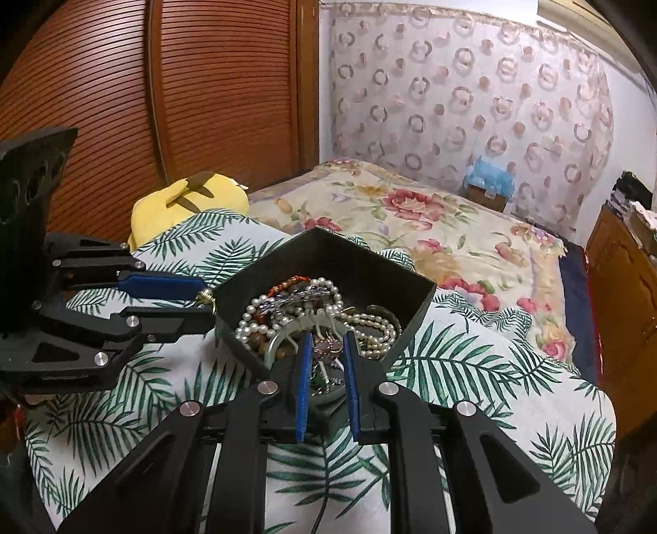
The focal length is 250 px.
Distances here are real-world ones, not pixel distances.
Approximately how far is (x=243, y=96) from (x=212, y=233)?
84.9 cm

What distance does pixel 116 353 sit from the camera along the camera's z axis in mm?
80

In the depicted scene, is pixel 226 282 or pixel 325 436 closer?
pixel 325 436

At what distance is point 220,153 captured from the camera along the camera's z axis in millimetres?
869

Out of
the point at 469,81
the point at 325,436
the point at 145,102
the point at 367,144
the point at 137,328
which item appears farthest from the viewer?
the point at 367,144

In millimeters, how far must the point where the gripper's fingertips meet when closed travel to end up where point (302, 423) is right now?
62

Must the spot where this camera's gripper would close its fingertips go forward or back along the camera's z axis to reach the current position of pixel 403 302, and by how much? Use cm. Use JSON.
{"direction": "forward", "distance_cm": 7.3}

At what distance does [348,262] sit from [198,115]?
89.6 centimetres

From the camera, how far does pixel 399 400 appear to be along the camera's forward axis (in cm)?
7.1

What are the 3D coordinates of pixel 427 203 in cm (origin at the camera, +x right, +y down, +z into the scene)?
(45.6, -33.6, 105.3)

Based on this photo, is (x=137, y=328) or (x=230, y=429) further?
(x=137, y=328)

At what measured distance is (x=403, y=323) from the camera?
0.675 feet

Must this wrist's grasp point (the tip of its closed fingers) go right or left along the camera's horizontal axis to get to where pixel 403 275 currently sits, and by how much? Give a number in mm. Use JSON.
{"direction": "right", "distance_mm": 59}

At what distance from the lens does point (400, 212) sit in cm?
98.1

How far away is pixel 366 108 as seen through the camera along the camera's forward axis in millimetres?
1720

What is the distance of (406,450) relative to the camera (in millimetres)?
52

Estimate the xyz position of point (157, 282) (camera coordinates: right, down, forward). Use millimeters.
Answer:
(-105, 3, 131)

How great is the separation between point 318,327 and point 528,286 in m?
0.809

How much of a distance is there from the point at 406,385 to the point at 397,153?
6.680 feet

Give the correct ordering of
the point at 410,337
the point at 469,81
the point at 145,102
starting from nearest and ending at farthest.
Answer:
the point at 410,337 → the point at 145,102 → the point at 469,81

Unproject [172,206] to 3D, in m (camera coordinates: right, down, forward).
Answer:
(-0.416, -0.189, 0.571)

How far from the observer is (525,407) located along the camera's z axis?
0.473ft

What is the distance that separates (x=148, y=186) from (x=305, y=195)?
0.627 metres

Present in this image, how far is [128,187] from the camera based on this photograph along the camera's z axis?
628 millimetres

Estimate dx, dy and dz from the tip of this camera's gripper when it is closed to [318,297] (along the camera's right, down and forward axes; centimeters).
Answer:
(-0.9, -1.9, 9.2)

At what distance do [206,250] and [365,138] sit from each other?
2.007 metres

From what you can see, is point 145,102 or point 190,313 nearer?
point 190,313
